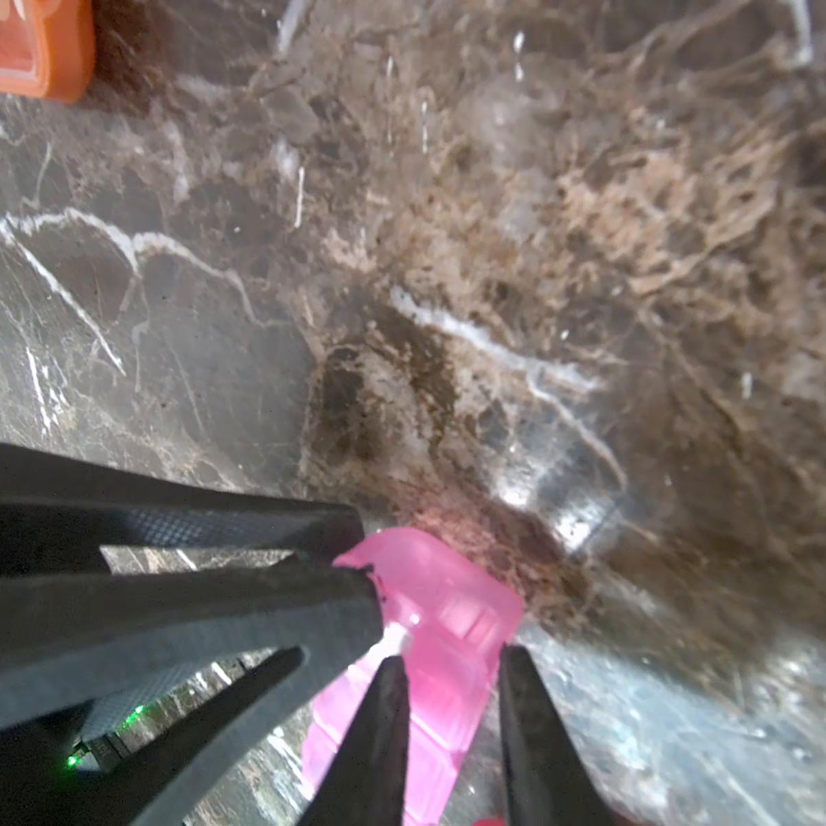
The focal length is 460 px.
**Question:** How far sideways must you move the gripper to be aligned with the orange box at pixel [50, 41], in m? Roughly is fine. Leave out the unit. Use signs: + is right.
**Answer:** -0.10

**Question:** In the picture from the camera on the wrist, what's the up/down difference between the orange box and the gripper's direction line, in m? Roughly is fine. Leave out the unit. Positive means down.
**Answer:** -0.11

**Question:** would 0.051 m of forward travel leave the gripper short of the orange box
Answer yes or no.
**Answer:** yes

